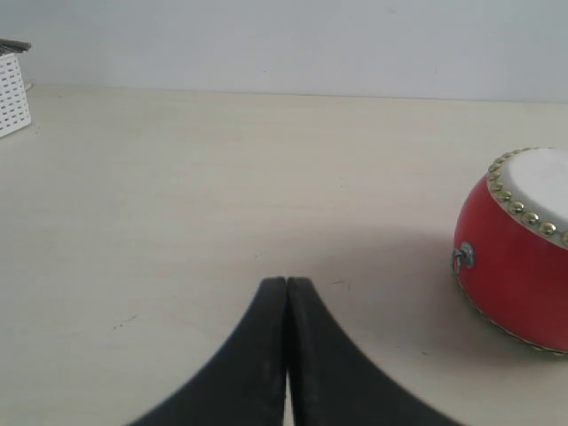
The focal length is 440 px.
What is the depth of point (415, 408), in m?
0.062
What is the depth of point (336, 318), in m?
0.328
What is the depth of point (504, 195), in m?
0.289
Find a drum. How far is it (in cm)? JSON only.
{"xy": [519, 253], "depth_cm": 27.6}
